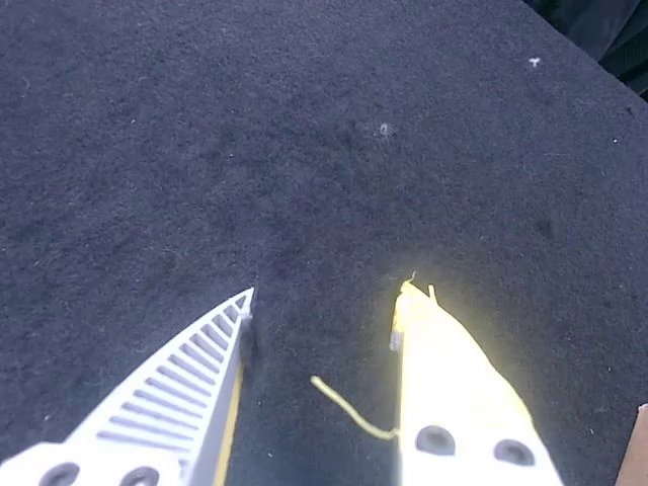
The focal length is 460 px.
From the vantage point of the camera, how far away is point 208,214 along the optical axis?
0.638 feet

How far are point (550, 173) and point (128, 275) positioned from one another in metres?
0.236

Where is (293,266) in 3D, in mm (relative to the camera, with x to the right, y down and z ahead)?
(-8, 12, 195)

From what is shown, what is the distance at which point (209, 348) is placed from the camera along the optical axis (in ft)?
0.353

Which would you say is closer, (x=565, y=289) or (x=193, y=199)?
(x=193, y=199)

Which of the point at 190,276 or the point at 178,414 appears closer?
the point at 178,414

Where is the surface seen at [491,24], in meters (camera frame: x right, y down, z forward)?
(0.127, -0.151, 0.328)

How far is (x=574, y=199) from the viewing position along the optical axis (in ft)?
0.877

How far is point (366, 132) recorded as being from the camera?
0.243 meters

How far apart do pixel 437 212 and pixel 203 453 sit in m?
0.179

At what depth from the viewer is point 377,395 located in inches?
7.09

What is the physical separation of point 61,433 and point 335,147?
0.165 meters

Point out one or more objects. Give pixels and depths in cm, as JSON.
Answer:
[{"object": "black cloth", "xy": [304, 120], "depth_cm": 23.4}]

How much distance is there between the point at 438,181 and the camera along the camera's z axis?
0.242 meters

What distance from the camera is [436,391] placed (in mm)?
92

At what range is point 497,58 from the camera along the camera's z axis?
310 millimetres

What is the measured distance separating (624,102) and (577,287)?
7.05 inches

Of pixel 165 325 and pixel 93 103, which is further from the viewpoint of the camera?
pixel 93 103
